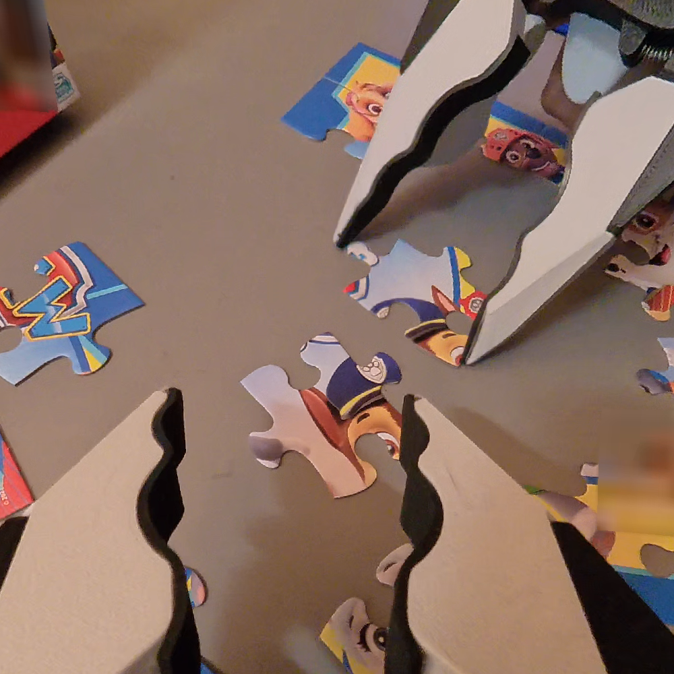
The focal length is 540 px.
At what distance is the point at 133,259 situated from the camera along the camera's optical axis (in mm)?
234

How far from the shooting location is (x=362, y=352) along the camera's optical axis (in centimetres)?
22.3

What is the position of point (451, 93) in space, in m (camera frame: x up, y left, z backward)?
(0.079, -0.038, -0.218)

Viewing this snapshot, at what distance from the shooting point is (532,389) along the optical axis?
0.735ft

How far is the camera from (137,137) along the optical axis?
280 millimetres

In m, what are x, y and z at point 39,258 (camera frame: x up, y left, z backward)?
(0.028, 0.123, -0.227)

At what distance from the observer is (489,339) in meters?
0.215

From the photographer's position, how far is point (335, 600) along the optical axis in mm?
160

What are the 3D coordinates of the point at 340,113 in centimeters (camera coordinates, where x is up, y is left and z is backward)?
(10.8, 0.1, -31.6)

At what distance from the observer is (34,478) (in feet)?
0.555

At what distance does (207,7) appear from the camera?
0.357 metres

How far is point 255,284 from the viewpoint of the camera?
0.774 ft
